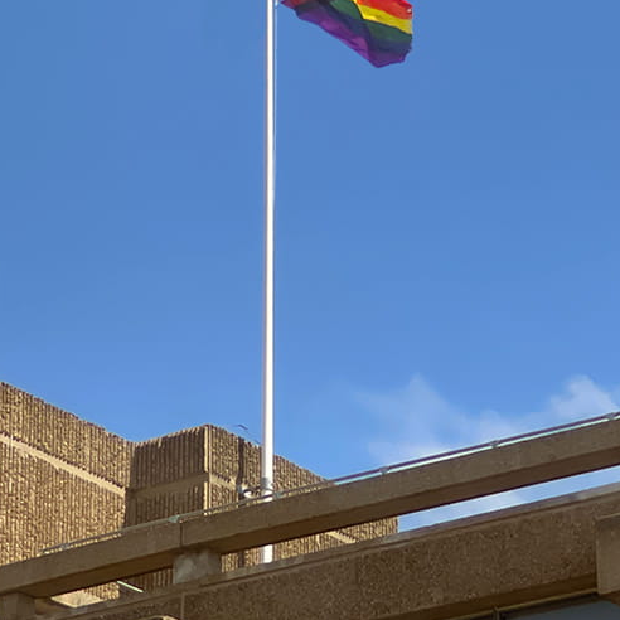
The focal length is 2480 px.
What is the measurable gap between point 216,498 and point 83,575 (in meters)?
3.76

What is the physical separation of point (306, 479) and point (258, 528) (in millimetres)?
5649

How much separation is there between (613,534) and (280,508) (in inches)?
136

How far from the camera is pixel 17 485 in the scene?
999 inches

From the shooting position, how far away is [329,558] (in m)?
21.4

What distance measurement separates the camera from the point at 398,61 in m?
30.9

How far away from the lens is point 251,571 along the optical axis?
71.4ft

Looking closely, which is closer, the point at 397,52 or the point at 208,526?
the point at 208,526

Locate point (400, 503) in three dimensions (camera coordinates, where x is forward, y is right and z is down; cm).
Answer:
(2124, 77, 165)

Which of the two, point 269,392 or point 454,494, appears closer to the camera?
point 454,494

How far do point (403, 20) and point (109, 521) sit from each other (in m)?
8.25

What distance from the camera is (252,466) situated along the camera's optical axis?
26942 mm

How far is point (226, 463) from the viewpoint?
26.6 metres

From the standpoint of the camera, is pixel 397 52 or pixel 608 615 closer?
pixel 608 615

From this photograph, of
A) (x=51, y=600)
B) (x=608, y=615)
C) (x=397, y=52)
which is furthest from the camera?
(x=397, y=52)

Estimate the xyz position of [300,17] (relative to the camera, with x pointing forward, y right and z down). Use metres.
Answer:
(30.68, -0.12, -3.63)

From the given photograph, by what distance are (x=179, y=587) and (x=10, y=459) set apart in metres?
3.87

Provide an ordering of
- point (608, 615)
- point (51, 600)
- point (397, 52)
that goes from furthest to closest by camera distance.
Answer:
point (397, 52)
point (51, 600)
point (608, 615)

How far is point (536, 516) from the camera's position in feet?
67.0

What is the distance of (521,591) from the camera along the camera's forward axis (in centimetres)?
2030

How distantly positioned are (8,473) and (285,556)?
328 centimetres

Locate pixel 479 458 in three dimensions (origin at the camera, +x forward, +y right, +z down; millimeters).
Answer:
(20859, 1418, 1238)

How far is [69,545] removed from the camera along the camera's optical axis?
2361 cm
